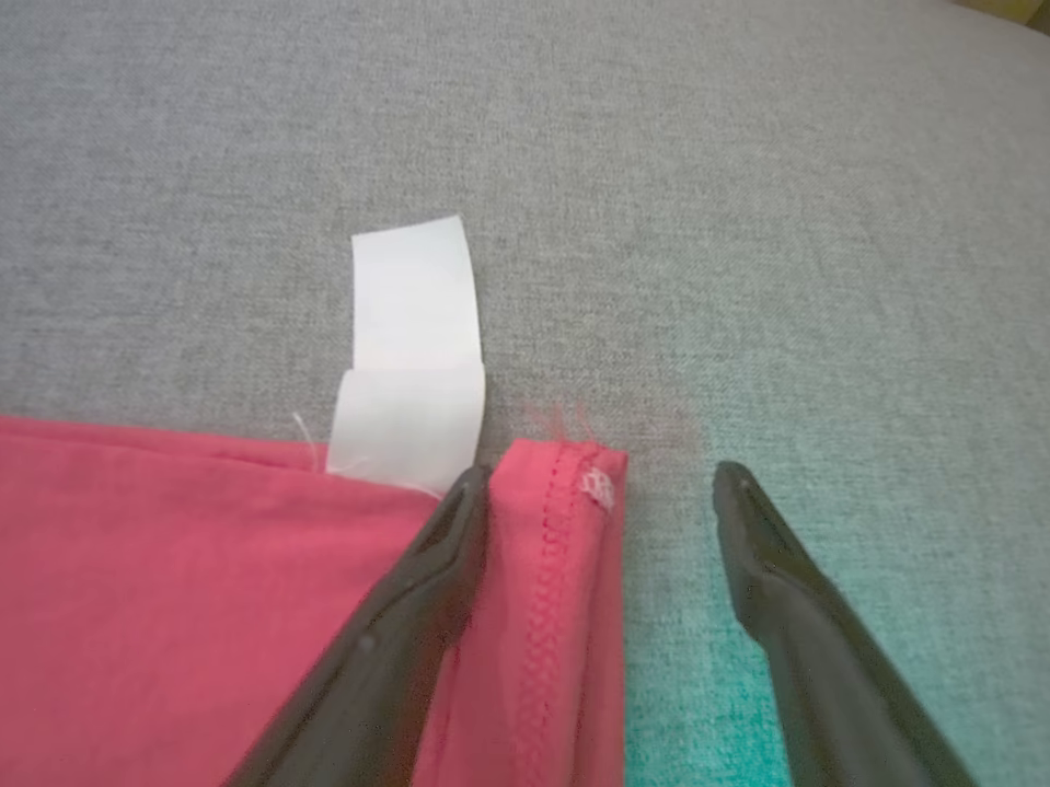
Q1. Is the white tag too wide for the fingers, given they open to 50 mm?
A1. No

Q2. From the viewpoint of the camera, is the red cloth at (x=139, y=567) to the right or left of the white tag?
A2. Left

